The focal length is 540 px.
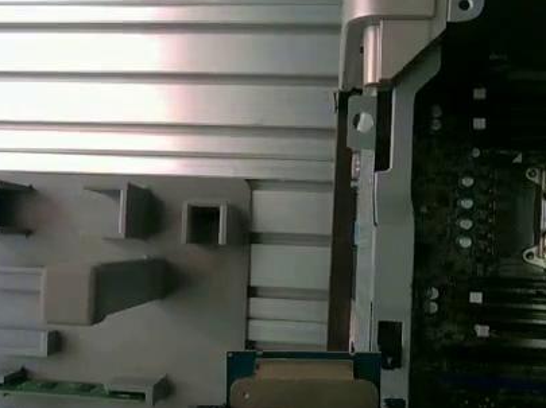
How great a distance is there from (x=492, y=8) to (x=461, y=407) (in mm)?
218

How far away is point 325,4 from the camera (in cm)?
40.7

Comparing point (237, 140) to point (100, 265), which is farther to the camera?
point (237, 140)

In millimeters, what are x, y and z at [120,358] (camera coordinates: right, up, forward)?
(-113, -116, 394)

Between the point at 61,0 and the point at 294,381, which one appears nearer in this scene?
the point at 294,381

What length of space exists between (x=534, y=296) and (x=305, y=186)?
175mm

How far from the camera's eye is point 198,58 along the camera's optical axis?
41.3cm

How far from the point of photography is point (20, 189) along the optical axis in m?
0.40

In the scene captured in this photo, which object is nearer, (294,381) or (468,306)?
(294,381)

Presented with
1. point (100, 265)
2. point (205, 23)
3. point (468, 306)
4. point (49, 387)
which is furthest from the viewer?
point (205, 23)

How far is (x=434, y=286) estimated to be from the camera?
362 mm

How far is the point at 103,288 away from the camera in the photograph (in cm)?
26.8

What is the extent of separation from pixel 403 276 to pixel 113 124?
28.0cm

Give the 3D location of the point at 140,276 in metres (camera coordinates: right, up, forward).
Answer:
(-0.086, -0.048, 0.349)

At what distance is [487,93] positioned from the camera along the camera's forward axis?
1.175ft

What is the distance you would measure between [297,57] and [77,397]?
30.4 cm

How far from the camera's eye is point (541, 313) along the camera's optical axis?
0.35m

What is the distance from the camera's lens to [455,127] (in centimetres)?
36.6

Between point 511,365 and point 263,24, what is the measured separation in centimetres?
30.1

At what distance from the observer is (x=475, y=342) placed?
357 millimetres

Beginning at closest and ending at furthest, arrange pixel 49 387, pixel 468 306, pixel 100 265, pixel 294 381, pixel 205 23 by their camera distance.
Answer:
pixel 294 381
pixel 100 265
pixel 468 306
pixel 49 387
pixel 205 23

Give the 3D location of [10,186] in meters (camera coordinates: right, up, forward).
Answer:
(-0.191, 0.013, 0.386)

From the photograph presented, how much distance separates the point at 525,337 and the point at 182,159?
27.3 cm
